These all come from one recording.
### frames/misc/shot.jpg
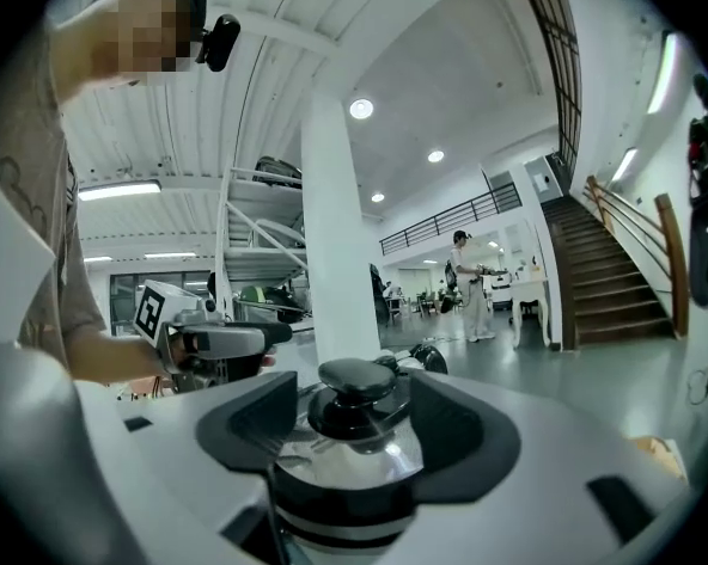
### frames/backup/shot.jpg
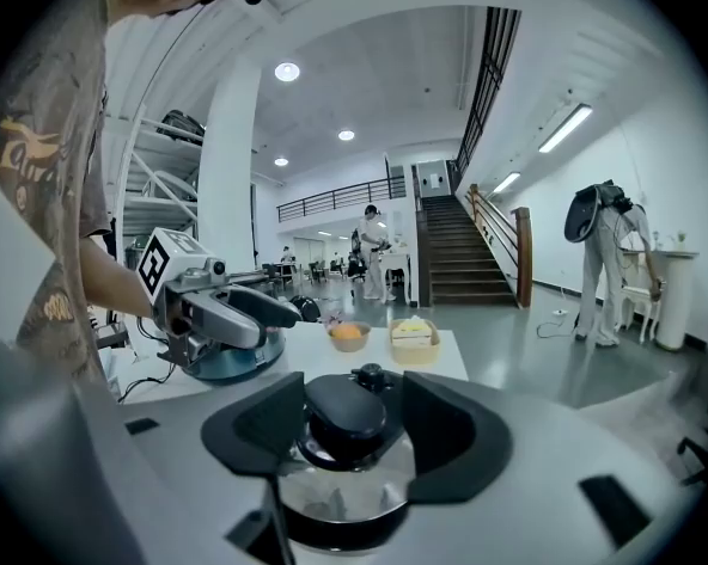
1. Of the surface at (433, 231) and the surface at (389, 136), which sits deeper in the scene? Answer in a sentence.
Between the surface at (433, 231) and the surface at (389, 136), the greater distance from the camera belongs to the surface at (389, 136).
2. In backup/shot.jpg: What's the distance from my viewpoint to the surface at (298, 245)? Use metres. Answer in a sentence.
The depth of the surface at (298, 245) is 6.86 metres.
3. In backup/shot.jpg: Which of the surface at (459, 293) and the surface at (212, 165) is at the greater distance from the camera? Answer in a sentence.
Between the surface at (459, 293) and the surface at (212, 165), the object deeper in the scene is the surface at (459, 293).
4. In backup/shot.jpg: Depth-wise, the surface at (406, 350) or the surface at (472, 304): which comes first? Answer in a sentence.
From the camera's viewpoint, the closer of the surface at (406, 350) and the surface at (472, 304) is the surface at (406, 350).
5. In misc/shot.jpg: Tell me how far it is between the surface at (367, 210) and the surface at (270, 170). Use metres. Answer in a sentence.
The vector from the surface at (367, 210) to the surface at (270, 170) has a length of 7.42 metres.
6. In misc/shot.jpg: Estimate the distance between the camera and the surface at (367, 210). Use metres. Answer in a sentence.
From the lens, the surface at (367, 210) is about 7.82 metres away.
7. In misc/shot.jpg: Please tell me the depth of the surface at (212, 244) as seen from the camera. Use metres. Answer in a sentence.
The camera sees the surface at (212, 244) at a depth of 3.52 metres.
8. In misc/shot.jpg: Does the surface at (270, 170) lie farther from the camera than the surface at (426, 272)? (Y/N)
N
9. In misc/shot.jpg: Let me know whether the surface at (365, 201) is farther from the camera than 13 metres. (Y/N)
N
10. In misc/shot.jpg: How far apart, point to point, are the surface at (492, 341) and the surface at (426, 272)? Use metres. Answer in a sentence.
The estimated distance from the surface at (426, 272) to the surface at (492, 341) is 4.64 metres.
